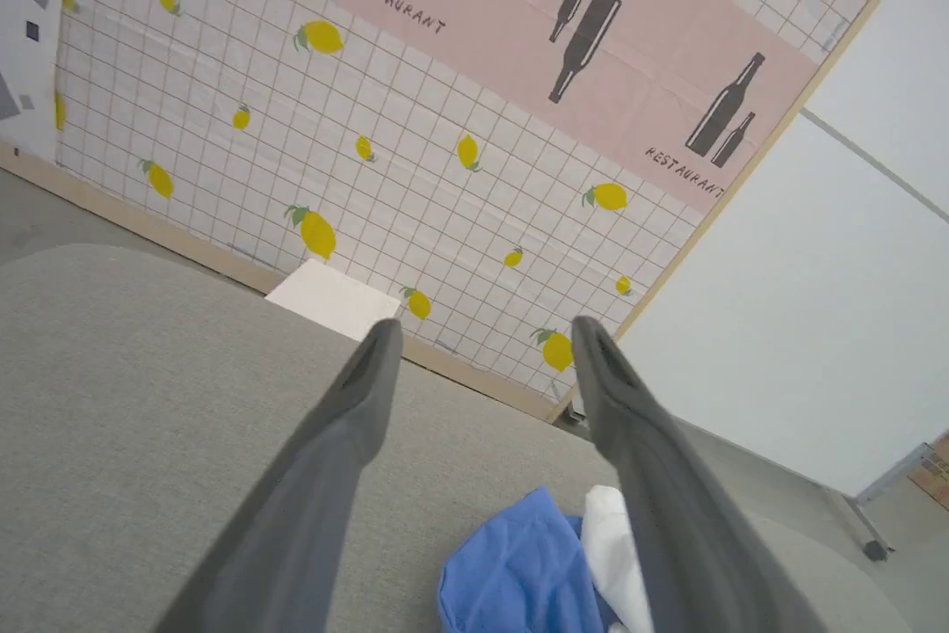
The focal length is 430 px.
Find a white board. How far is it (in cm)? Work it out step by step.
Position in the image: (832, 331)
Endpoints: (746, 449), (932, 214)
Apparent size = sqrt((932 - 746)^2 + (449 - 214)^2) = 300 px
Actual size ≈ 79.8 cm
Depth = focal length * actual size / apparent size = 430 * 79.8 / 300 = 114.4 cm
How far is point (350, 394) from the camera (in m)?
0.089
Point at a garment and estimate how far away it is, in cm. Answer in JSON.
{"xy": [516, 583], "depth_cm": 27.2}
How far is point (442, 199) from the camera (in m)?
0.860
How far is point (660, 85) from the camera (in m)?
0.738
